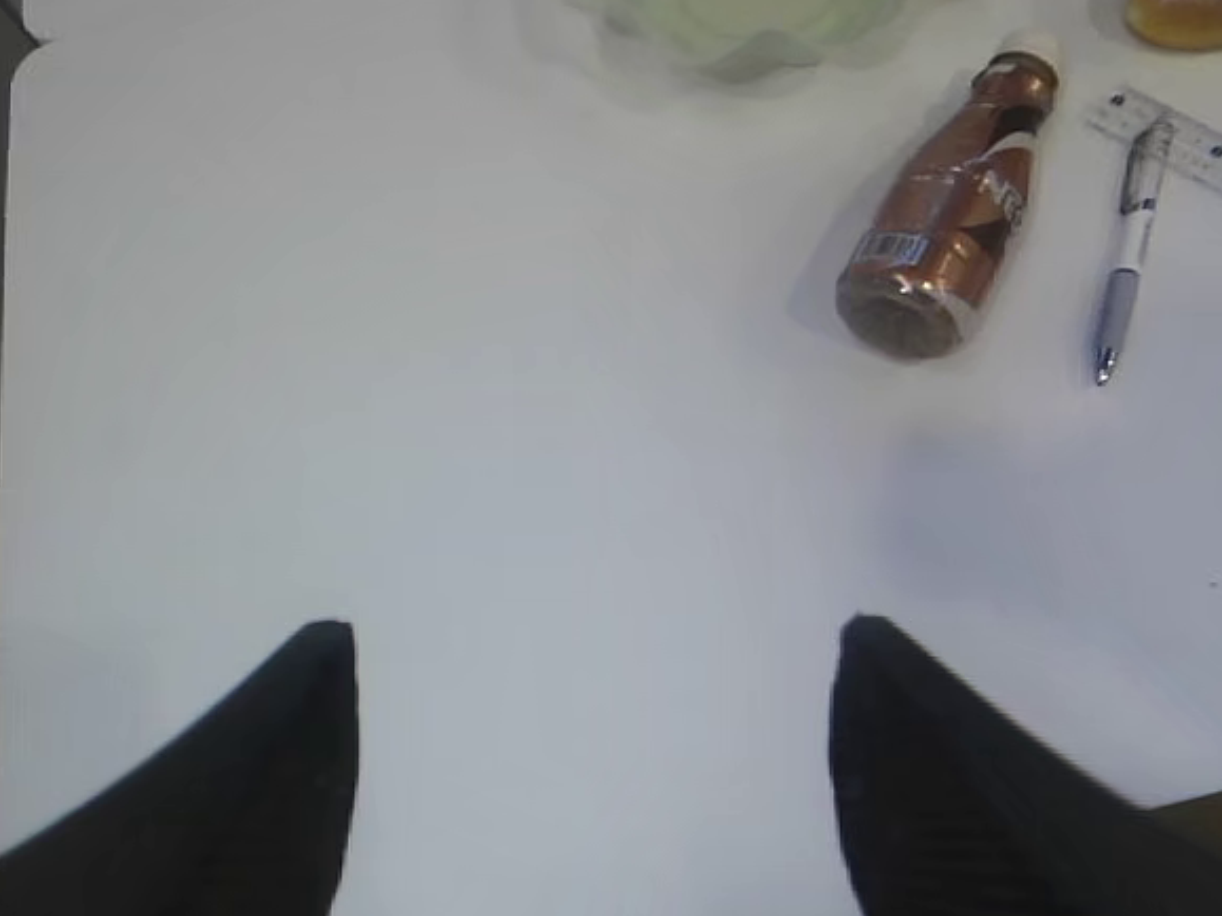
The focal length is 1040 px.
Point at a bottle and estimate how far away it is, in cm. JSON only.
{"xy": [917, 283], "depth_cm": 42.0}
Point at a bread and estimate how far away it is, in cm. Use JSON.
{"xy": [1189, 5], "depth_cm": 48.0}
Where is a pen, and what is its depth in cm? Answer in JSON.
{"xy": [1147, 163], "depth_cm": 47.8}
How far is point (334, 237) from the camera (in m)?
0.56
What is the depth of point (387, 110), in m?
0.59
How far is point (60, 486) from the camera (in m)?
0.53
